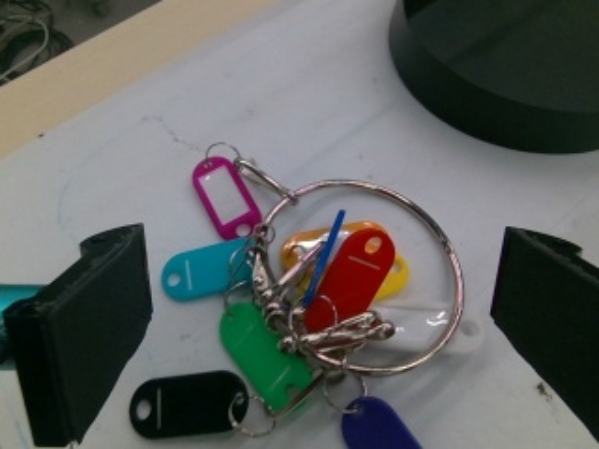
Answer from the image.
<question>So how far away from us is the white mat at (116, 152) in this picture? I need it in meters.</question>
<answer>Somewhere near 0.21 meters.</answer>
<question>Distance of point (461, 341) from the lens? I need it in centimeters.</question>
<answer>About 17 centimeters.</answer>
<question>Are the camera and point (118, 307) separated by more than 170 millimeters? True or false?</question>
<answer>false</answer>
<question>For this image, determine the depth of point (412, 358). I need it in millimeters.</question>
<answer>About 161 millimeters from the camera.</answer>
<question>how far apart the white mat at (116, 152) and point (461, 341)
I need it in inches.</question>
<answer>Around 8 inches, point to point.</answer>
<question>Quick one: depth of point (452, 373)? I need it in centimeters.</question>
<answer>Estimated at 16 centimeters.</answer>
